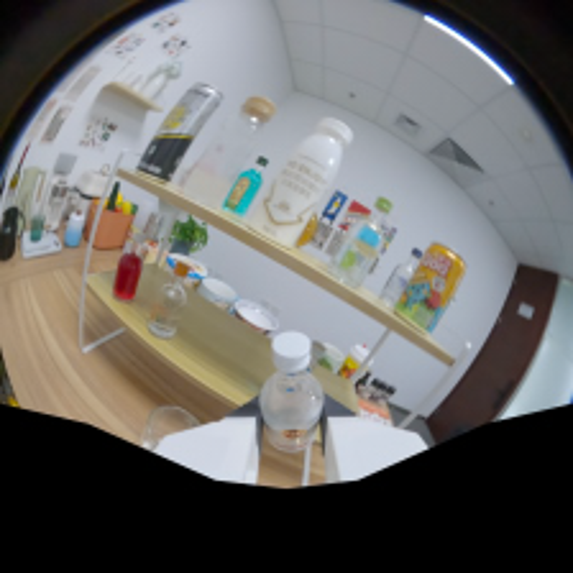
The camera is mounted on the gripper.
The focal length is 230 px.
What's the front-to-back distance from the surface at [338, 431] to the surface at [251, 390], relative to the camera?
7.1 inches
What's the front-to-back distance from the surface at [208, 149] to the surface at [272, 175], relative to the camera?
67.3 inches
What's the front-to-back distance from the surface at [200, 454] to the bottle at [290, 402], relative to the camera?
1.3 inches
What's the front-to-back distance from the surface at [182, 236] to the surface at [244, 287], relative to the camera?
32.4 inches
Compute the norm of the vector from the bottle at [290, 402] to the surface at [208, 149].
9.5 inches
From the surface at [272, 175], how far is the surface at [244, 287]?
43.8 inches
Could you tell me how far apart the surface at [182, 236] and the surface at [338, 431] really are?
57.6 inches
